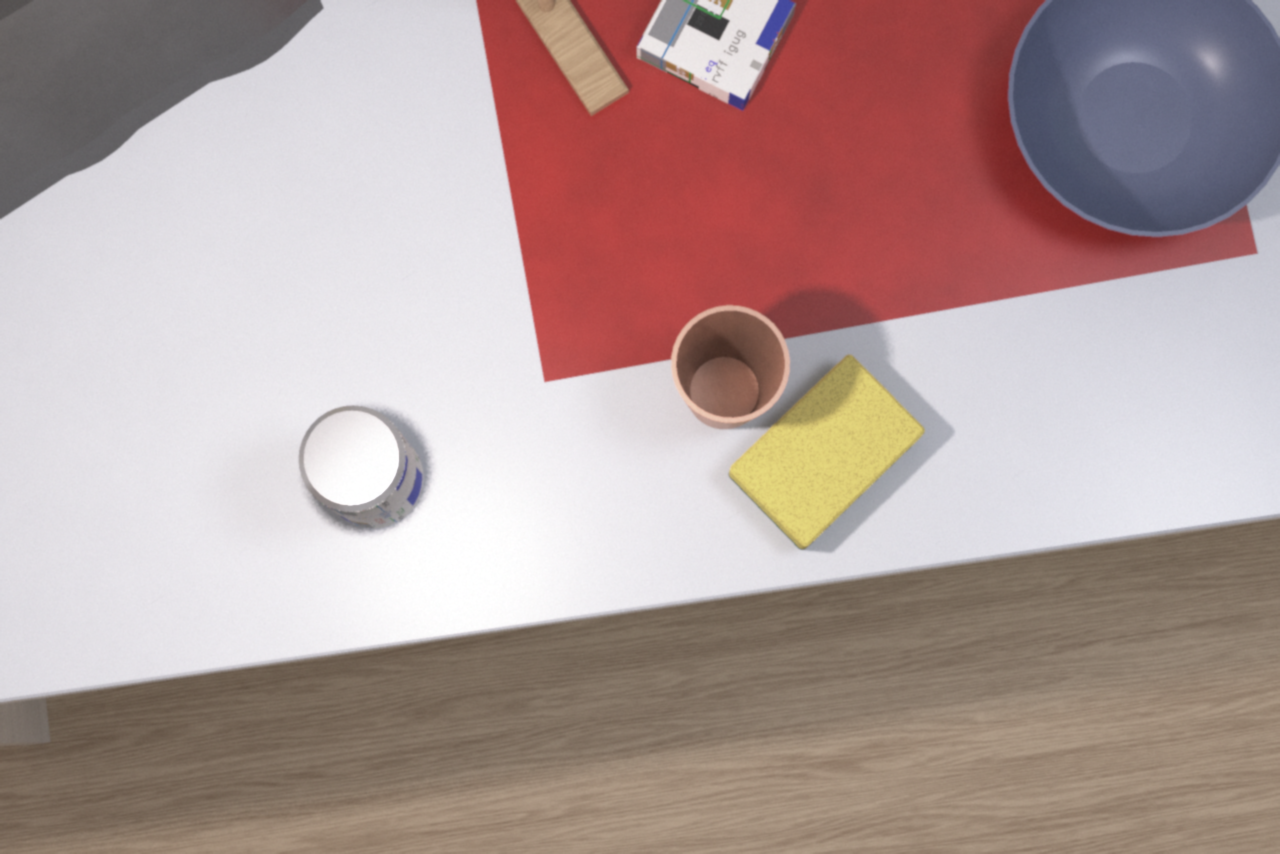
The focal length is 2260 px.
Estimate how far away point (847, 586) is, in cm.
210.9
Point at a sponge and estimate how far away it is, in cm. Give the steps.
Position in the image: (825, 452)
Endpoints: (763, 512), (888, 391)
Span in pixels = √((888 - 763)² + (512 - 391)²) = 174 px
True span ≈ 11.4 cm
Distance from the camera = focal length × true span / span in pixels = 2260 × 11.4 / 174 = 148.1 cm
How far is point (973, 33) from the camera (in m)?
1.547
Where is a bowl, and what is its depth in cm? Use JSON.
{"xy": [1149, 109], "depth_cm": 153.5}
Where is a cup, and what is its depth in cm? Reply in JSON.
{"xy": [730, 366], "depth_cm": 151.2}
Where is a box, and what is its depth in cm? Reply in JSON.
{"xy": [716, 43], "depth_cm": 151.9}
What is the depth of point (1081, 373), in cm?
151.5
